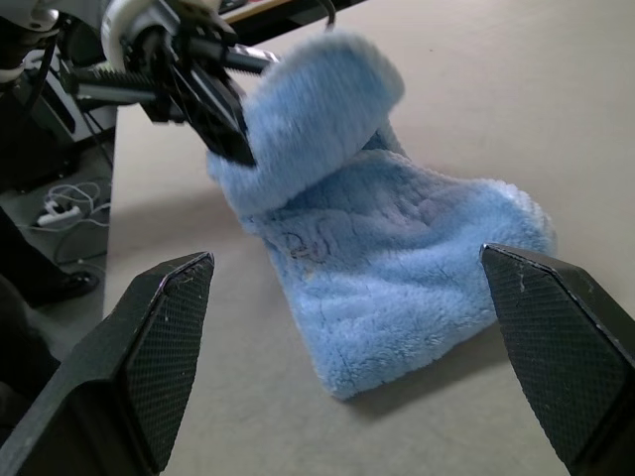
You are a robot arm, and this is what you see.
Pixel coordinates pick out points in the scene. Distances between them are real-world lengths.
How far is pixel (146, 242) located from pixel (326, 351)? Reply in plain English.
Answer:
About 194 millimeters, straight-line.
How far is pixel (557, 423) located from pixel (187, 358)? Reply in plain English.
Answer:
About 72 millimeters, straight-line.
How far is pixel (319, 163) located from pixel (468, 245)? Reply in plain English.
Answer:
About 78 millimeters, straight-line.
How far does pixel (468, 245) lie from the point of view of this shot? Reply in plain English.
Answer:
It's 173 millimeters away.
